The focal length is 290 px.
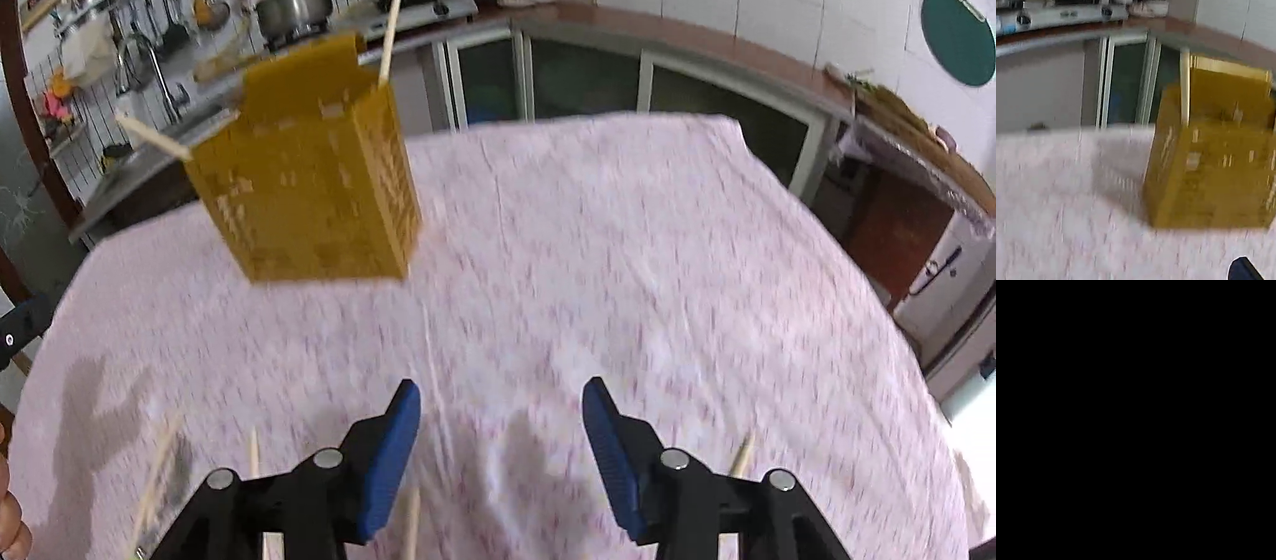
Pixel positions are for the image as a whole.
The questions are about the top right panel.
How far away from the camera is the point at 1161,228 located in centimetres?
30.1

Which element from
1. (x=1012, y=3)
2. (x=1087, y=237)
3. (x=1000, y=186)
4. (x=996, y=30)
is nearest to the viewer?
(x=1087, y=237)

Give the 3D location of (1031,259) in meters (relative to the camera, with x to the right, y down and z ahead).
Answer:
(-0.096, 0.109, 0.242)

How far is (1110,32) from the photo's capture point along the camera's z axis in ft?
3.93

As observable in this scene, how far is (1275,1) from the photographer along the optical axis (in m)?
1.45

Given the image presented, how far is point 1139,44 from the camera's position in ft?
4.59

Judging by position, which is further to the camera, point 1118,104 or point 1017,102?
point 1118,104

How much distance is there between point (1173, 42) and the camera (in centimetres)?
135.2

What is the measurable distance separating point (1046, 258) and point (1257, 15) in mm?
1779

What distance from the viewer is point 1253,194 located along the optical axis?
11.45 inches

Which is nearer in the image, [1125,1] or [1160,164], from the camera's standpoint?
[1160,164]

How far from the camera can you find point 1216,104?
0.32 m

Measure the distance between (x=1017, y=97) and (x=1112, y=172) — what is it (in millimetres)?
816

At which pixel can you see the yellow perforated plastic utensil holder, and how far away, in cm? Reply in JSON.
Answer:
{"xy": [1225, 171], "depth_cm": 26.9}

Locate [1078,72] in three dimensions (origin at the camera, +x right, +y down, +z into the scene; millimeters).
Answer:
(-249, -301, 1252)

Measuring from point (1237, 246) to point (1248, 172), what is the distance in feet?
0.29

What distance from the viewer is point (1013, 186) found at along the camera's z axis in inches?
12.60

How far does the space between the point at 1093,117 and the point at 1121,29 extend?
439 millimetres
